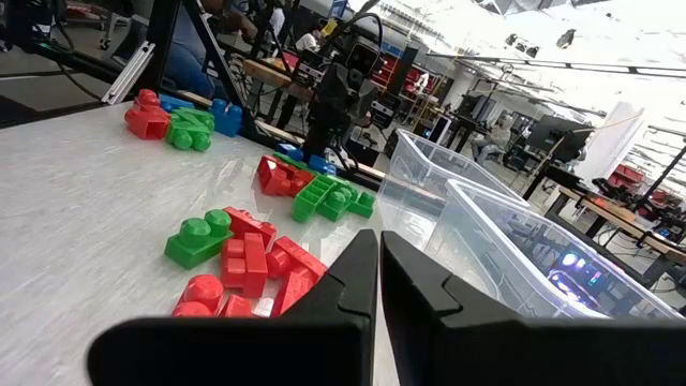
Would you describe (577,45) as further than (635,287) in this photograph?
Yes

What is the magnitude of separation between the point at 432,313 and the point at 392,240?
0.116 feet

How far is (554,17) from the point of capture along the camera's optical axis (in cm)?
475.8

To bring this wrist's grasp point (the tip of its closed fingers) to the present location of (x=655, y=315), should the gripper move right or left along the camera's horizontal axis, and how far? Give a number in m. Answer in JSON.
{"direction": "right", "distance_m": 0.283}

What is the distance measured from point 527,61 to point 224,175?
566.5cm

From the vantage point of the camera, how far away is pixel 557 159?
3217 millimetres

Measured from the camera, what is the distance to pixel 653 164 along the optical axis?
4.012 m

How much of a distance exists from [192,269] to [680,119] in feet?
18.927

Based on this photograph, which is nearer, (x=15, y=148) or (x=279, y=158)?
(x=15, y=148)

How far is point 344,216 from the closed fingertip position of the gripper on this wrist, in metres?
0.480

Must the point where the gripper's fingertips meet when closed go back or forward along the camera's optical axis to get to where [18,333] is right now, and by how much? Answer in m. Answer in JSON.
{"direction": "forward", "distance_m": 0.095}

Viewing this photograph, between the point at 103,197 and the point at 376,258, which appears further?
the point at 103,197

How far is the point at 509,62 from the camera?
5.044 meters

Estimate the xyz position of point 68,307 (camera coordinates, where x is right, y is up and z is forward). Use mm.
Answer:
(-184, -77, 231)

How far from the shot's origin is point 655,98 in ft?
14.153

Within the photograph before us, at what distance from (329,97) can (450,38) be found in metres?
5.236

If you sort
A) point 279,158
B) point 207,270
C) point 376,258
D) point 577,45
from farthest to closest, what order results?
point 577,45 → point 279,158 → point 207,270 → point 376,258

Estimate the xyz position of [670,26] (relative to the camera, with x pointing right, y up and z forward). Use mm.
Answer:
(3706, 1877, 3876)

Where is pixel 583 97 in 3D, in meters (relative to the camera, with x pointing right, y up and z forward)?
(3.471, 1.376, 4.911)

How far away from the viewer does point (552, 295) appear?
0.235 meters

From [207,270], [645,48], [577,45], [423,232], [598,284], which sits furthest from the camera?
[577,45]

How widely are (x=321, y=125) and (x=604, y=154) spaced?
394.5 centimetres

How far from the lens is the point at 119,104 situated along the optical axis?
23.30 inches

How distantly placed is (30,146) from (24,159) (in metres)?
0.033

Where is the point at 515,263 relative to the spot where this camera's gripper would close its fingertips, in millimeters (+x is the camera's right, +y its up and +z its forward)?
(126, -37, 162)

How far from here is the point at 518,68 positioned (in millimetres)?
5129

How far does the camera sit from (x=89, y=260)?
0.273m
